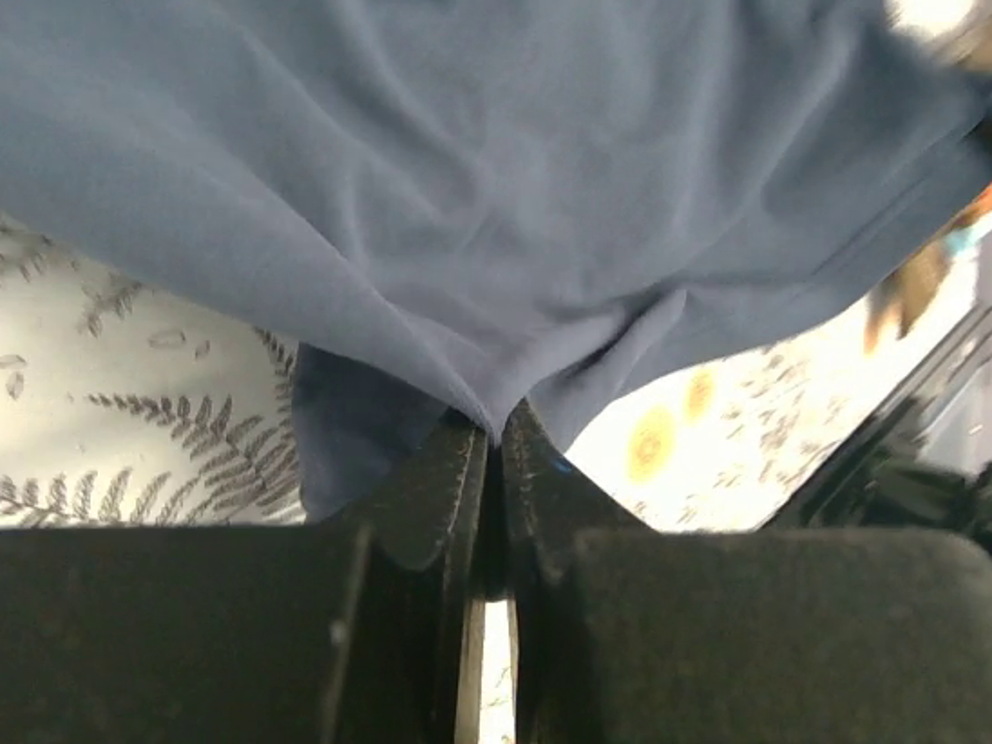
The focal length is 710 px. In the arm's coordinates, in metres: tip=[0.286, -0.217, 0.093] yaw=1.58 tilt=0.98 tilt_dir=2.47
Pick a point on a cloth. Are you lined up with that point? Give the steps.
Cloth: at (533, 183)
Spot straight below the gripper: (392, 371)
Offset right in the picture ≈ 0.069 m
Offset up in the picture ≈ 0.046 m
Picture right, in the arm's axes = (cos(yaw), sin(yaw)) = (cos(1.58), sin(1.58)) = (-0.009, 1.000)
Picture up, in the arm's axes = (-sin(yaw), cos(yaw)) = (-1.000, -0.009)
Move = offset right · picture right + offset up · picture up = 0.069 · (-0.009, 1.000) + 0.046 · (-1.000, -0.009) = (-0.047, 0.069) m
Goal = tip + move = (0.286, -0.217) + (-0.047, 0.069) = (0.239, -0.148) m
Distance to move = √((-0.047)² + 0.069²) = 0.083 m
Lined up (within 0.02 m)? 0.083 ≥ 0.02, so no
